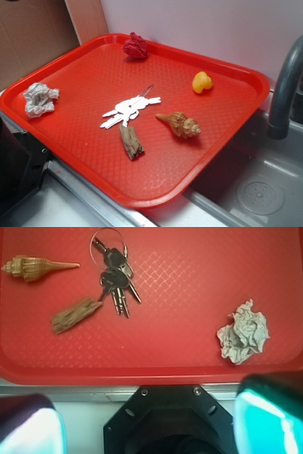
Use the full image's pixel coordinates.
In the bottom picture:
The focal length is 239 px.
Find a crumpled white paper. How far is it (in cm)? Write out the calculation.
Pixel: (244, 332)
Opposite edges: (221, 351), (265, 317)
Size in the image = √((265 - 221)² + (351 - 317)²) = 56 px
Real size ≈ 6.6 cm
Depth = focal length × real size / size in the image = 239 × 6.6 / 56 = 28.2 cm
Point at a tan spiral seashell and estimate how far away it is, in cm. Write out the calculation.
Pixel: (33, 268)
Opposite edges: (39, 278), (41, 258)
Size in the image = √((41 - 39)² + (278 - 258)²) = 20 px
Real size ≈ 2.4 cm
Depth = focal length × real size / size in the image = 239 × 2.4 / 20 = 28.7 cm
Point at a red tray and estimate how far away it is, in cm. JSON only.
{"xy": [164, 358], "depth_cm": 28.0}
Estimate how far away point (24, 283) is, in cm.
28.0
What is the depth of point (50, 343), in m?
0.277
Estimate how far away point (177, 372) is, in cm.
27.0
